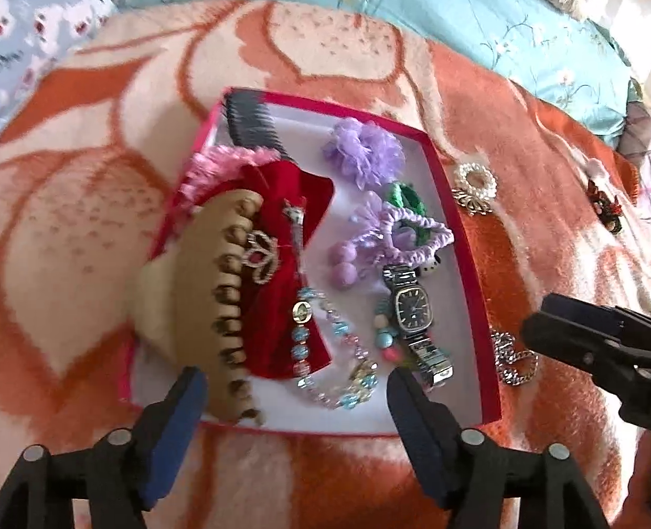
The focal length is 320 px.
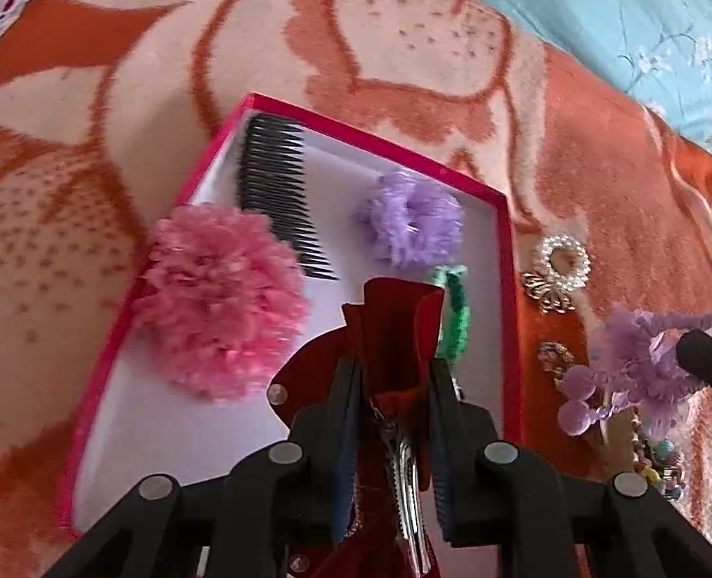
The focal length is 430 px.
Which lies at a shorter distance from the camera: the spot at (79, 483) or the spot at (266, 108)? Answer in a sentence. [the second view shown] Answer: The nearer one is the spot at (79, 483).
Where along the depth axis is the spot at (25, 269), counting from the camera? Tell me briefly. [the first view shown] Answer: Depth: 0.151 metres.
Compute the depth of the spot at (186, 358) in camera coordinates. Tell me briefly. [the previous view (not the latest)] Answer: 0.135 metres from the camera.
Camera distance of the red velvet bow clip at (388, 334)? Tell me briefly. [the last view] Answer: 0.117 metres or so.
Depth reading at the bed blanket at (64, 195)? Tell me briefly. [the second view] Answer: Around 0.218 metres.
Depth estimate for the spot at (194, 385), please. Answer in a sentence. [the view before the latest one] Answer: I'd say 0.099 metres.
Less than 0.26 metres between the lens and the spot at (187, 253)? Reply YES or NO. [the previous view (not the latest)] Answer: YES
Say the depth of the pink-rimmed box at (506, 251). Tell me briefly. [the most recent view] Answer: Somewhere near 0.293 metres.
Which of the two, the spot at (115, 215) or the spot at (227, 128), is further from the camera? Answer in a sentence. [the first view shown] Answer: The spot at (227, 128) is deeper.
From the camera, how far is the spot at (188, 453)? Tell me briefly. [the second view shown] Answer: Estimated at 0.180 metres.
